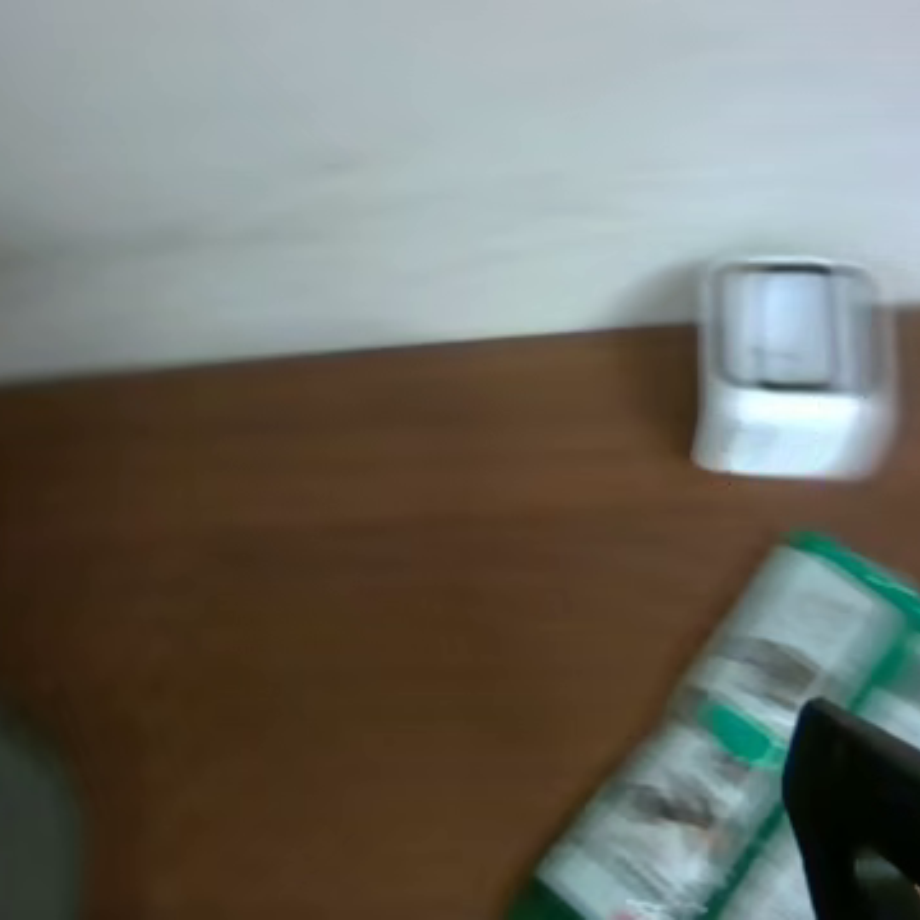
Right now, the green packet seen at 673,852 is 0.394 m from the gripper tips.
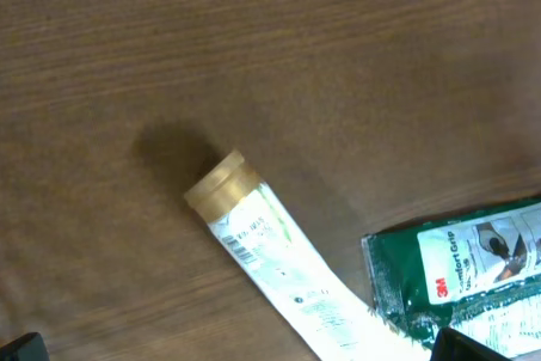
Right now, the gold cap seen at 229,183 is 0.153 m from the gripper tips.
